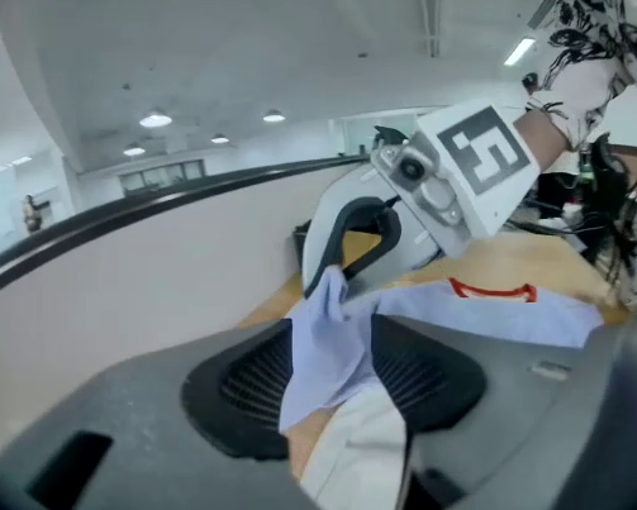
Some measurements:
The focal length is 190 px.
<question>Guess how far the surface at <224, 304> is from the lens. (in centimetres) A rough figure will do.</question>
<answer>About 33 cm.</answer>
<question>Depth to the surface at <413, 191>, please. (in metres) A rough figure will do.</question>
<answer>About 0.12 m.</answer>
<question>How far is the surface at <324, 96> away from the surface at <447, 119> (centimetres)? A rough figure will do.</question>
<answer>About 558 cm.</answer>
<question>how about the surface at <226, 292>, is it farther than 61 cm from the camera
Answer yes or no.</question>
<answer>No.</answer>
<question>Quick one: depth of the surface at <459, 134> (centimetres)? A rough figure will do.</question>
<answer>About 9 cm.</answer>
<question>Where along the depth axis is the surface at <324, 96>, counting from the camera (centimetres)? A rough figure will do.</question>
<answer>About 397 cm.</answer>
